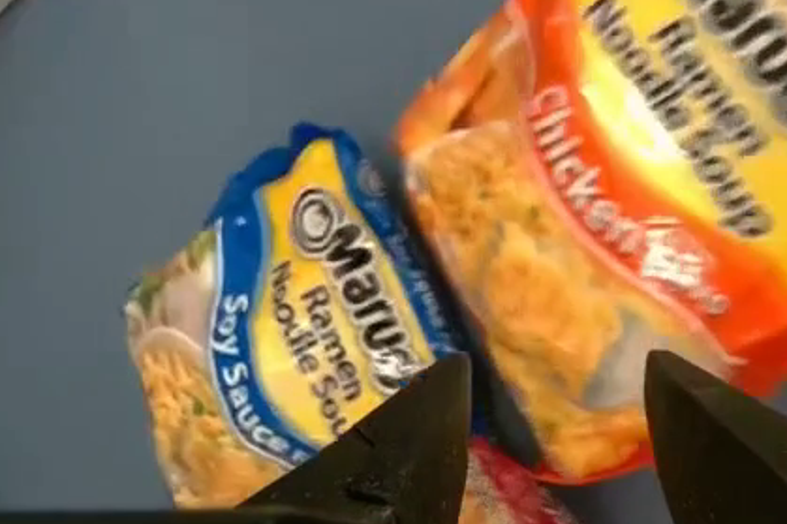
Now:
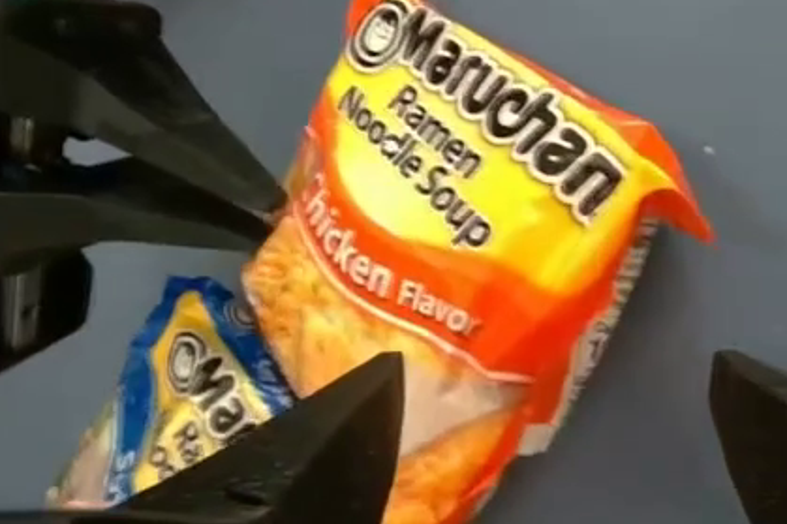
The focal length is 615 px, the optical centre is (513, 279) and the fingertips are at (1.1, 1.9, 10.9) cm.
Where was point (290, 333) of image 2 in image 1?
[475, 239]
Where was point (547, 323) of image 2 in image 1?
out of view
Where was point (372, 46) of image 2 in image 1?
out of view
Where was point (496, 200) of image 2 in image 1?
[781, 193]
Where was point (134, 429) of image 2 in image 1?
[241, 270]
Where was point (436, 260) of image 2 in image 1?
[700, 235]
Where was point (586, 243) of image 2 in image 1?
out of view
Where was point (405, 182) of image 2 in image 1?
[666, 134]
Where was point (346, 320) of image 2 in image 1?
[569, 258]
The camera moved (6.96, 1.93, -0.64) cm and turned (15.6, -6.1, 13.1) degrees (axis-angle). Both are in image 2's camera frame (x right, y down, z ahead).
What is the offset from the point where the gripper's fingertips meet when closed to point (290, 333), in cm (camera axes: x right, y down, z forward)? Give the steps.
Match in image 1: (475, 239)
Lens distortion: small
Corrected for the turn = (475, 239) rotated by (-15.6, 6.1, -13.1) degrees = (551, 409)
Parallax in x = 551 - 290 = 261 px
Pixels from centre = 551 - 513 = 38 px
Depth = (focal length * move right - pixels from centre * move ahead) / parallax = (615 * 6.96 - 38 * (-0.64)) / 261 = (4280.4 - (-24.32)) / 261 = 4304.72 / 261 = 16.5 cm
Right of the camera = (x - centre x) * depth / focal length = (290 - 513) * 16.5 / 615 = -6.0 cm
Down from the camera = (y - centre y) * depth / focal length = (333 - 279) * 16.5 / 615 = 1.4 cm
From the fingertips = (right, down, depth) - fingertips = (-6.0, 1.4, 16.5) - (1.1, 1.9, 10.9) = (-7.1, -0.5, 5.6) cm
Between the fingers? no
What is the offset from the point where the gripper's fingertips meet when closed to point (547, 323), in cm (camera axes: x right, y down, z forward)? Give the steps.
Match in image 1: out of view, so can't triangulate
Depth by eye ≈ 12.4 cm
Right of the camera = (x - centre x) * depth / focal length = (547 - 513) * 12.4 / 615 = 0.7 cm
Down from the camera = (y - centre y) * depth / focal length = (323 - 279) * 12.4 / 615 = 0.9 cm
From the fingertips = (right, down, depth) - fingertips = (0.7, 0.9, 12.4) - (1.1, 1.9, 10.9) = (-0.4, -1.0, 1.5) cm
Between the fingers? no
